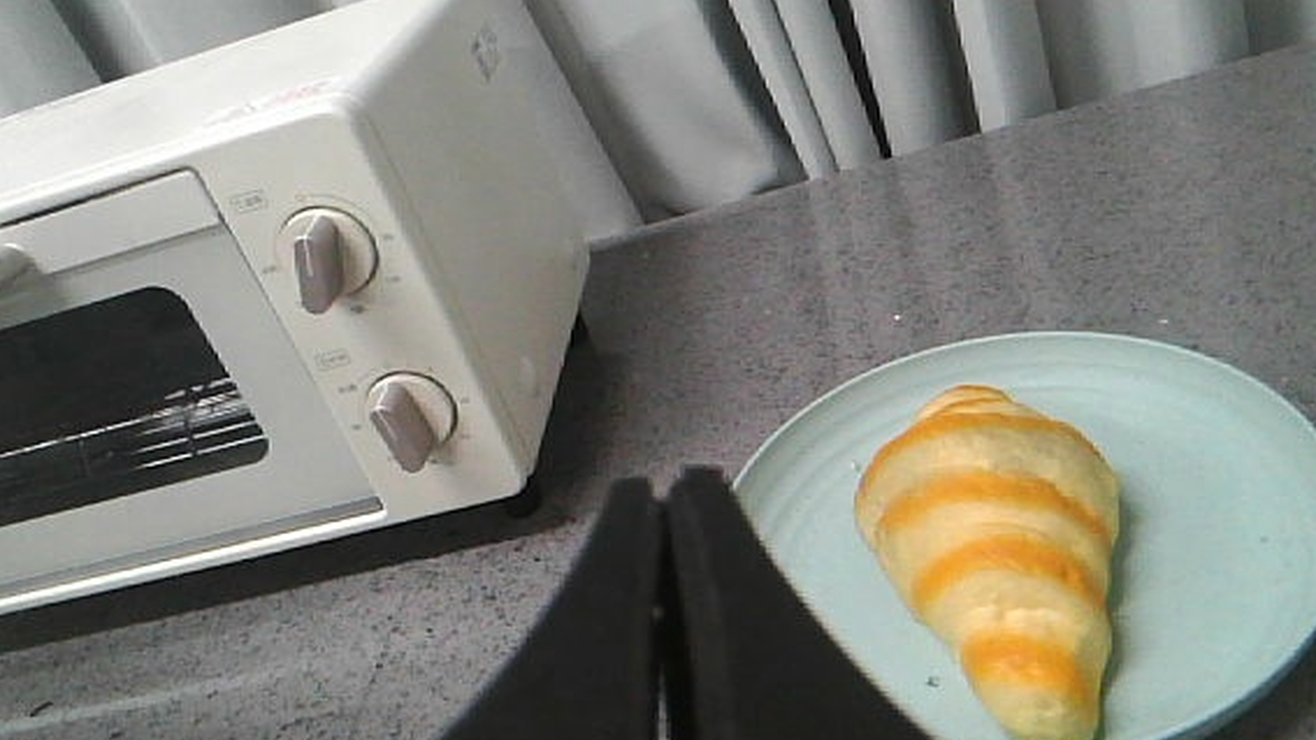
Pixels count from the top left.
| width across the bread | 9.3 cm. |
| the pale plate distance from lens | 35.0 cm. |
